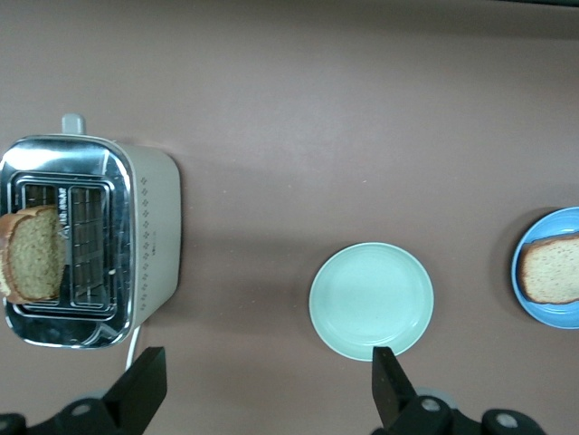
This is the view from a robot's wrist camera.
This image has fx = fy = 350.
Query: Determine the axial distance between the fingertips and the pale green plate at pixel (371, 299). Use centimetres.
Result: 40.9 centimetres
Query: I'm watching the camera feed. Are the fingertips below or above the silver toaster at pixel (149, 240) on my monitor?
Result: Below
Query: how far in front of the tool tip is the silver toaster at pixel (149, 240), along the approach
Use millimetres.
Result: 278 millimetres
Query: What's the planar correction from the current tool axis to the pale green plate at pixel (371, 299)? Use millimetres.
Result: Right 140 millimetres and down 103 millimetres
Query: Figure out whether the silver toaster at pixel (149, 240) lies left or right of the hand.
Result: Left
